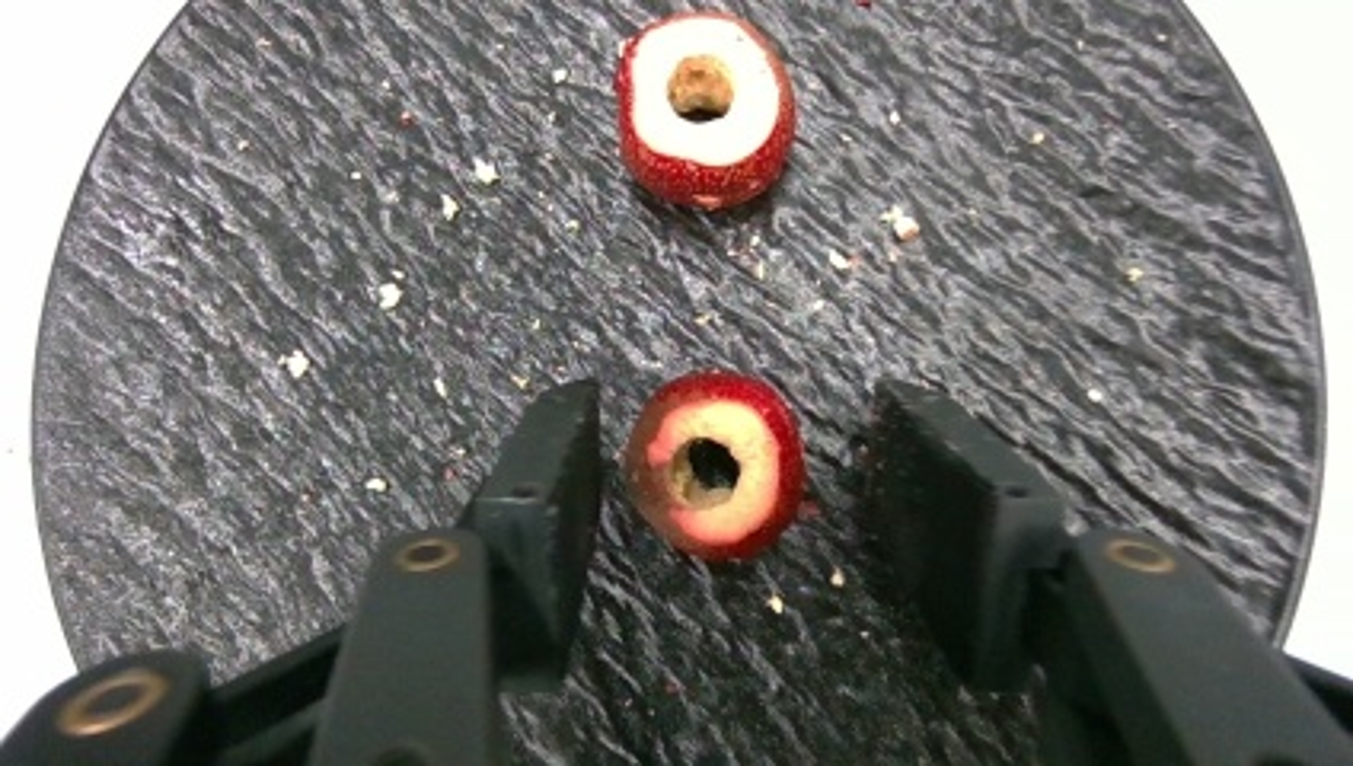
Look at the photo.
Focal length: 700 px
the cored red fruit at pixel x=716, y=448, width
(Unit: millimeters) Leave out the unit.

27

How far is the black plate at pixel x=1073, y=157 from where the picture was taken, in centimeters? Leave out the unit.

11.2

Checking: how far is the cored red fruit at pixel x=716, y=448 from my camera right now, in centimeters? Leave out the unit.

10.8

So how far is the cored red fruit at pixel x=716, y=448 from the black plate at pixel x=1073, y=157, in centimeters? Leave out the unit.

7.5

